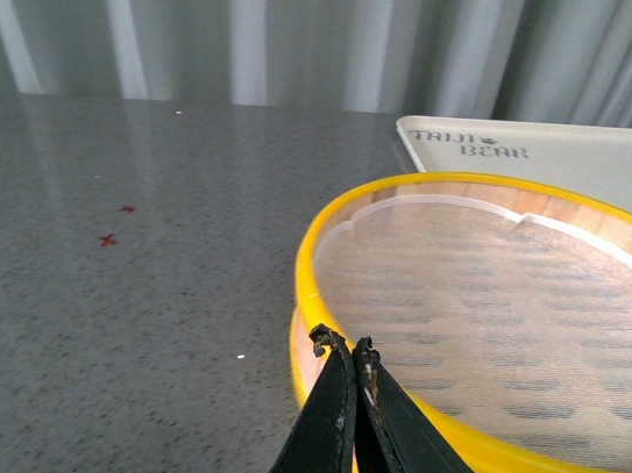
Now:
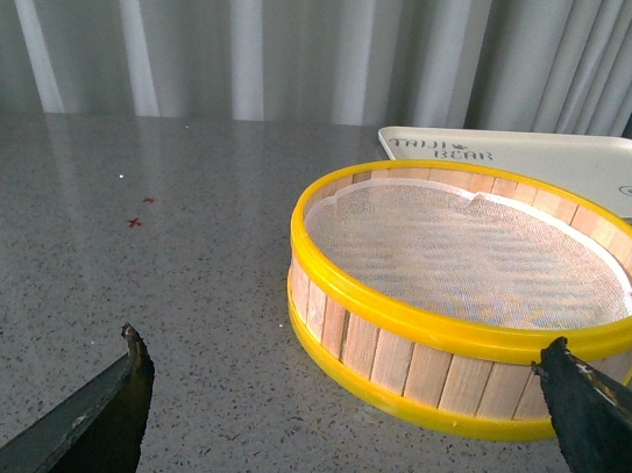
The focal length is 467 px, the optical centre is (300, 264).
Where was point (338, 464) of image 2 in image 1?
out of view
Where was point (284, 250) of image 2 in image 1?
[287, 281]
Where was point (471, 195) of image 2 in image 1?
[518, 217]
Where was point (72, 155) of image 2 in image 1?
[45, 148]
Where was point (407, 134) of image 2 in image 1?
[429, 125]
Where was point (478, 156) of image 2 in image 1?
[512, 153]
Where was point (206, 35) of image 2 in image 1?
[201, 7]
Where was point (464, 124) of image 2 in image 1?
[494, 111]
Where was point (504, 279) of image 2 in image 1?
[567, 339]
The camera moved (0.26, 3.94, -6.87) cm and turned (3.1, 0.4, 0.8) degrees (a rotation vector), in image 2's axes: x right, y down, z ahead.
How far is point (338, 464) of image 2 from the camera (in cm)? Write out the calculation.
Match in image 1: out of view, so can't triangulate
Estimated depth ~ 21.4 cm
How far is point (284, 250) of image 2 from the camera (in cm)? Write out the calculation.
Match in image 1: (287, 281)
Lens distortion: small
Without the rotation = (287, 281) rotated by (-3.1, -0.4, -0.8) degrees = (284, 307)
Disparity in y = 307 - 250 = 57 px
Pixels from centre = 307 - 264 = 43 px
Depth = (focal length * move down - pixels from centre * move ahead) / disparity = (467 * 3.94 - 43 * (-6.87)) / 57 = (1839.98 - (-295.41)) / 57 = 2135.39 / 57 = 37.5 cm
